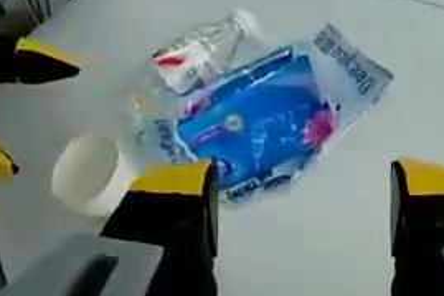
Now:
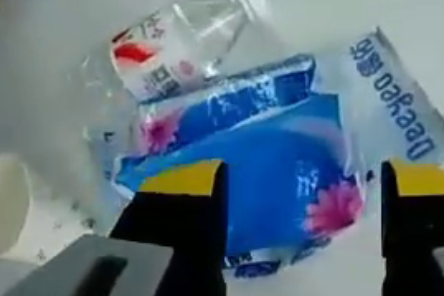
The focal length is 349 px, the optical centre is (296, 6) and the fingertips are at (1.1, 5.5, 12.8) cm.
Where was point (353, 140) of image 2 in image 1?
[324, 86]
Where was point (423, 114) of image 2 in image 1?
[364, 65]
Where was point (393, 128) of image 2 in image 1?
[347, 77]
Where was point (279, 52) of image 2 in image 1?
[268, 49]
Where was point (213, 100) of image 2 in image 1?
[229, 82]
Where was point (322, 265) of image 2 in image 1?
[319, 171]
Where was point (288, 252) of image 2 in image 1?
[295, 163]
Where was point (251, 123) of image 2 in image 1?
[258, 83]
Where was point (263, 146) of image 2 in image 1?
[266, 96]
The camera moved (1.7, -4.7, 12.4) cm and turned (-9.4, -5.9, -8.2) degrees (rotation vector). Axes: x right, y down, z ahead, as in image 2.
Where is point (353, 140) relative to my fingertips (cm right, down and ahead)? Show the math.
Same point in image 1: (324, 86)
Lens distortion: significant, but it mostly cancels in the depth
Without the rotation = (324, 86) rotated by (9.4, 5.9, 8.2) degrees = (352, 34)
Disparity in y = 34 - 140 = -106 px
Pixels from centre = 34 - 6 = 28 px
Depth = (focal length * move down - pixels from centre * move ahead) / disparity = (349 * (-4.7) - 28 * 12.4) / (-106) = (-1640.3 - 347.2) / (-106) = -1987.5 / (-106) = 18.8 cm
Right of the camera ~ 3.2 cm
Down from the camera ~ 7.7 cm
From the fingertips = (right, down, depth) - fingertips = (3.2, 7.7, 18.8) - (1.1, 5.5, 12.8) = (2.1, 2.2, 6.0) cm
Would the fingertips close on that exact spot? no
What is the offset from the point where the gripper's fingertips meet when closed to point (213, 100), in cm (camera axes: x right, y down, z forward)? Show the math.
Same point in image 1: (229, 82)
Lens distortion: small
Without the rotation = (229, 82) rotated by (9.4, 5.9, 8.2) degrees = (261, 16)
Disparity in y = 16 - 100 = -84 px
Pixels from centre = 16 - 6 = 10 px
Depth = (focal length * move down - pixels from centre * move ahead) / disparity = (349 * (-4.7) - 10 * 12.4) / (-84) = (-1640.3 - 124) / (-84) = -1764.3 / (-84) = 21.0 cm
Right of the camera ~ -5.3 cm
Down from the camera ~ 5.9 cm
From the fingertips = (right, down, depth) - fingertips = (-5.3, 5.9, 21.0) - (1.1, 5.5, 12.8) = (-6.4, 0.4, 8.2) cm
Would the fingertips close on that exact spot? no
